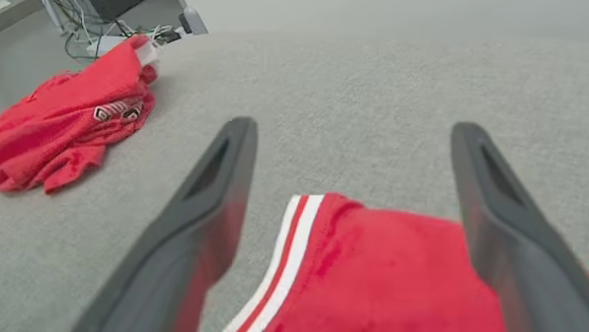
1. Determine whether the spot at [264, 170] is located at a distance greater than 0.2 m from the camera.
yes
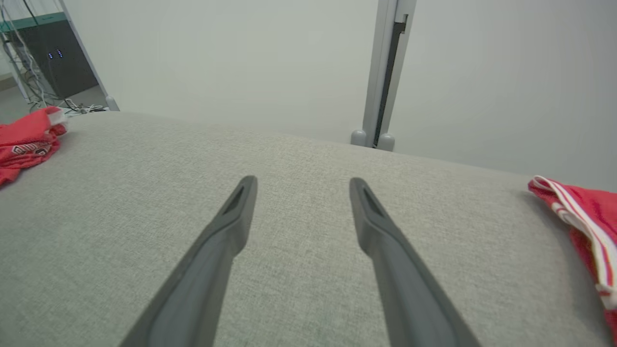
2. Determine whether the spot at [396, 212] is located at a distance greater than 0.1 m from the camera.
yes
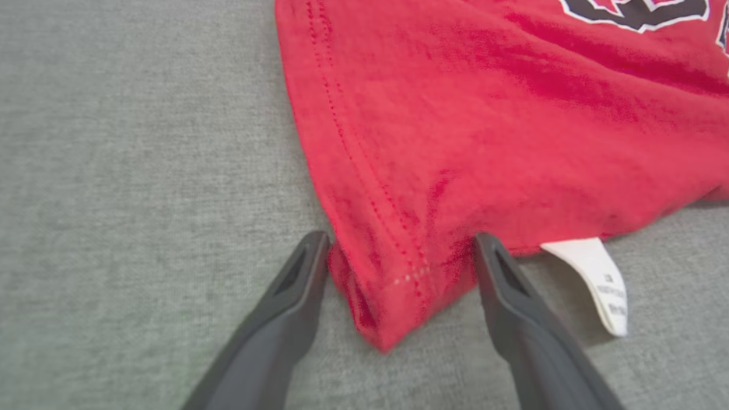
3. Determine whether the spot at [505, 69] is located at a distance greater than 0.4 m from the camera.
no
